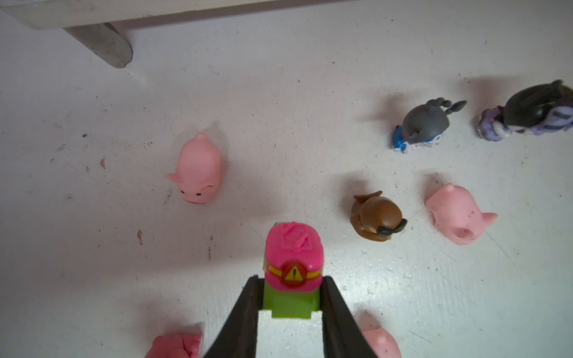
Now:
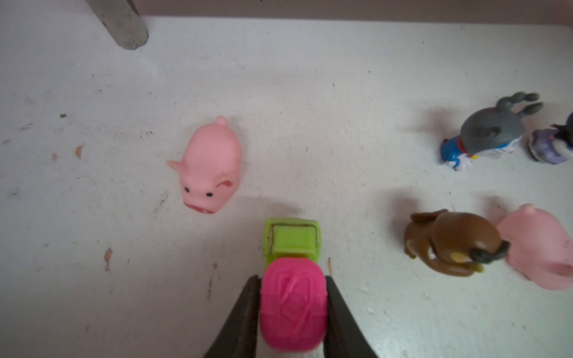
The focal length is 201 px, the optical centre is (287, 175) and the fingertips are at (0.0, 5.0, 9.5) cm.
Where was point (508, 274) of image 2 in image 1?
[432, 234]
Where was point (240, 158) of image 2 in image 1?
[221, 161]
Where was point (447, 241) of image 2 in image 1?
[367, 219]
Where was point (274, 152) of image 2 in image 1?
[248, 151]
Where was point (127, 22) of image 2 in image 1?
[113, 49]
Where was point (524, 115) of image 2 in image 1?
[451, 111]
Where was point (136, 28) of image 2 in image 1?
[121, 50]
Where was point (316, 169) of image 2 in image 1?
[282, 162]
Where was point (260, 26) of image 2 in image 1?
[229, 25]
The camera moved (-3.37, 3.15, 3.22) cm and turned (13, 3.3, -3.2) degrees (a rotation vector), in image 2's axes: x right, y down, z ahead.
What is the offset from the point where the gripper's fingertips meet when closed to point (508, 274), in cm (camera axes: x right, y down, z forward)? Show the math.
Match in image 1: (432, 234)
Lens distortion: small
Corrected for the turn = (432, 234) rotated by (-13, -3.3, 3.2) degrees = (424, 293)
Disparity in x = 424 - 508 = -84 px
Pixels from centre = 424 - 287 = 137 px
Depth = (focal length × move right - pixels from centre × move ahead) / disparity = (201 × (-3.37) - 137 × 3.22) / (-84) = (-677.37 - 441.14) / (-84) = -1118.51 / (-84) = 13.3 cm
Right of the camera ≈ 14.7 cm
Down from the camera ≈ 6.2 cm
From the fingertips = (right, down, depth) - fingertips = (14.7, 6.2, 13.3) - (0.0, 5.0, 9.5) = (14.7, 1.2, 3.8) cm
Would closing now pinch that exact spot? no
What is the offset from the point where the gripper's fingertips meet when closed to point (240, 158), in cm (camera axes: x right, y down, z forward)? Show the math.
Match in image 1: (221, 161)
Lens distortion: small
Corrected for the turn = (221, 161) rotated by (-13, -3.3, 3.2) degrees = (207, 203)
Disparity in y = 203 - 158 = 45 px
Pixels from centre = 203 - 175 = 28 px
Depth = (focal length × move down - pixels from centre × move ahead) / disparity = (201 × 3.15 - 28 × 3.22) / 45 = (633.15 - 90.16) / 45 = 542.99 / 45 = 12.1 cm
Right of the camera = (x - centre x) × depth / focal length = (240 - 287) × 12.1 / 201 = -2.8 cm
Down from the camera = (y - centre y) × depth / focal length = (158 - 175) × 12.1 / 201 = -1.0 cm
From the fingertips = (right, down, depth) - fingertips = (-2.8, -1.0, 12.1) - (0.0, 5.0, 9.5) = (-2.8, -6.0, 2.6) cm
Would closing now pinch that exact spot? no
